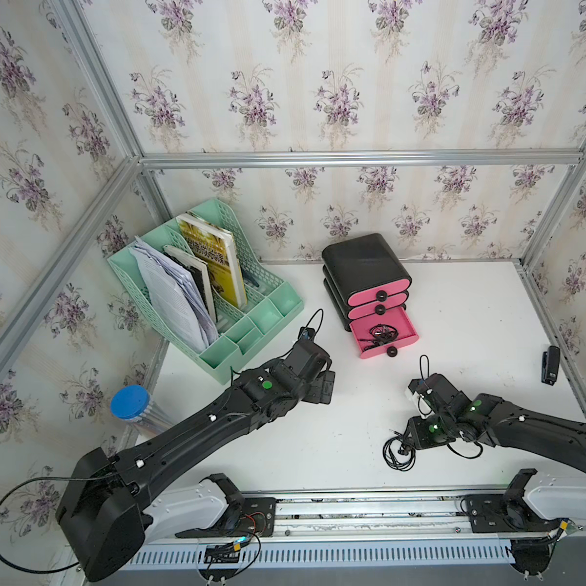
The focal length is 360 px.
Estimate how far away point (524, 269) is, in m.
1.277
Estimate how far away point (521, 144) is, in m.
0.964
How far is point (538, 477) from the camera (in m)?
0.640
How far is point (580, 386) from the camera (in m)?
0.995
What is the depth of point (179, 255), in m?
0.951
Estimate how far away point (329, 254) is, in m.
1.031
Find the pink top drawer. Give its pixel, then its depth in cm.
(361, 298), 92.9 cm
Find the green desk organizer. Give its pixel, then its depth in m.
(204, 283), 0.952 m
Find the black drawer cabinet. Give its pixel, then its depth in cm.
(352, 264), 99.7 cm
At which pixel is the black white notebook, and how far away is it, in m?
(198, 269), 0.918 m
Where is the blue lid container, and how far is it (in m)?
(138, 408), 0.703 m
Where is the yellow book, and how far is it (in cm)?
(218, 246), 92.2 cm
